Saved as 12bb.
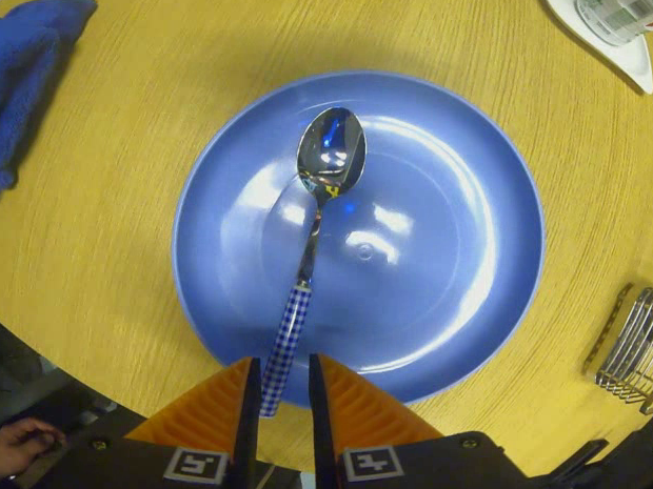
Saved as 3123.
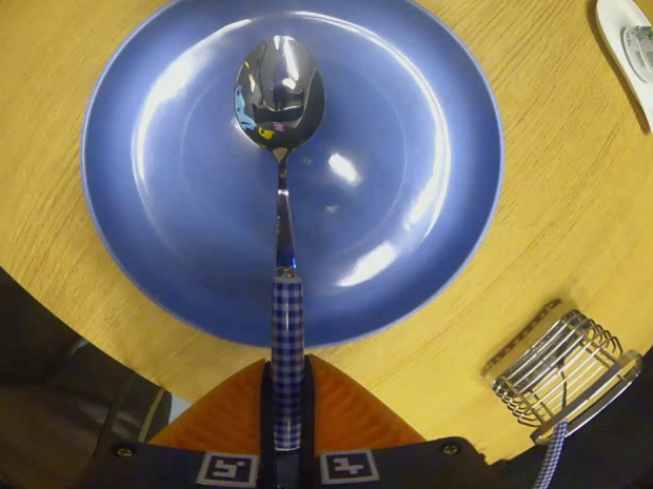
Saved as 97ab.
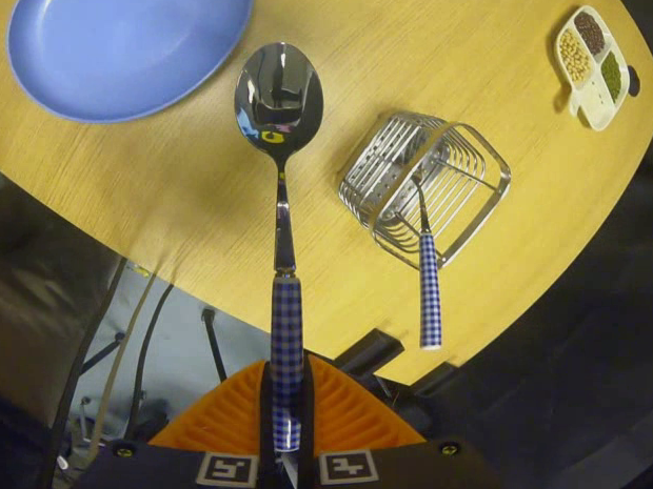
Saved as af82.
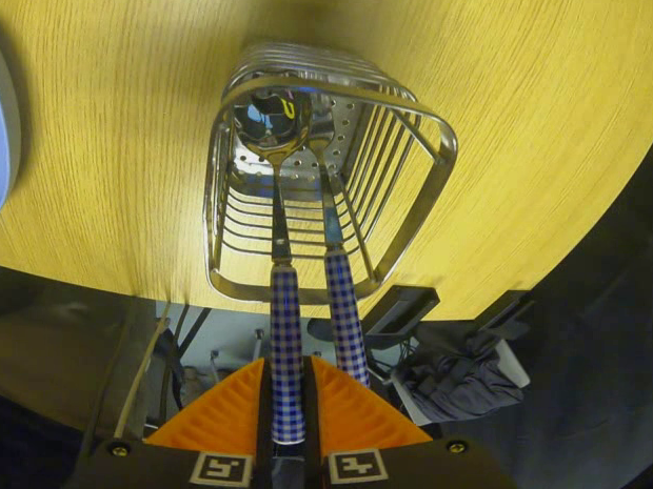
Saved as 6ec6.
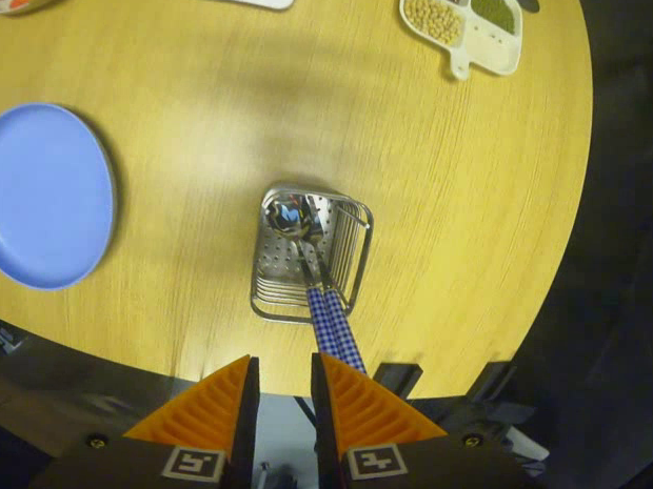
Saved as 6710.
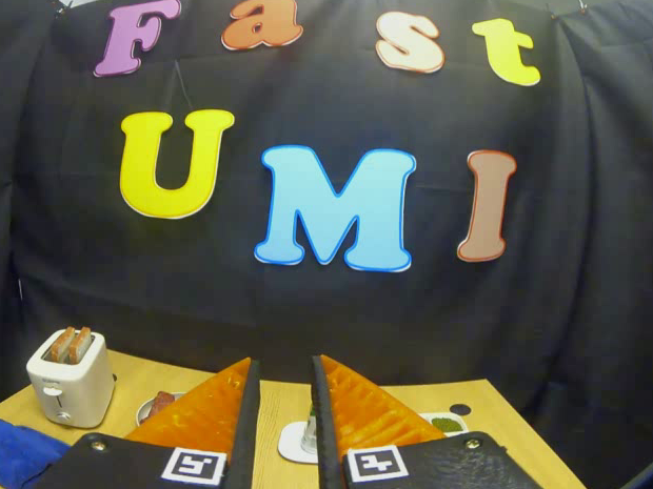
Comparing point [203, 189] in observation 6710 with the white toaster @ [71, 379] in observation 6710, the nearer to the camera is the white toaster @ [71, 379] in observation 6710.
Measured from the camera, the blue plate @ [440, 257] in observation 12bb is 19.1 cm away.
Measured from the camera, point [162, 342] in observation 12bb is 19.9 cm away.
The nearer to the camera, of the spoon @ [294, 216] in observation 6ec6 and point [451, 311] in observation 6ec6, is the spoon @ [294, 216] in observation 6ec6.
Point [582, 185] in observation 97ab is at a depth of 37.0 cm.
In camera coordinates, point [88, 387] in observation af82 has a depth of 31.3 cm.
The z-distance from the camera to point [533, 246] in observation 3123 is 21.2 cm.
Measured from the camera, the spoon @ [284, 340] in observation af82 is 12.7 cm away.
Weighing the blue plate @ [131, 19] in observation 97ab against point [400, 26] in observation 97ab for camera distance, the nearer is the blue plate @ [131, 19] in observation 97ab.
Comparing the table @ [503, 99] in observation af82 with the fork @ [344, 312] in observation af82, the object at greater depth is the table.
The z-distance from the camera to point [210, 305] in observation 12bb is 17.3 cm.
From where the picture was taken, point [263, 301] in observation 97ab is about 33.6 cm away.
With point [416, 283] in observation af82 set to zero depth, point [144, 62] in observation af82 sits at -19.5 cm.
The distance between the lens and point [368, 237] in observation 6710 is 74.3 cm.
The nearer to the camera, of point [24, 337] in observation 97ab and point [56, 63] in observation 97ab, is point [56, 63] in observation 97ab.
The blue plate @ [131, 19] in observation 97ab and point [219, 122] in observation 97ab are 12.7 cm apart.
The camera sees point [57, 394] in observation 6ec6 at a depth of 33.5 cm.
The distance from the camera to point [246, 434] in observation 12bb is 8.7 cm.
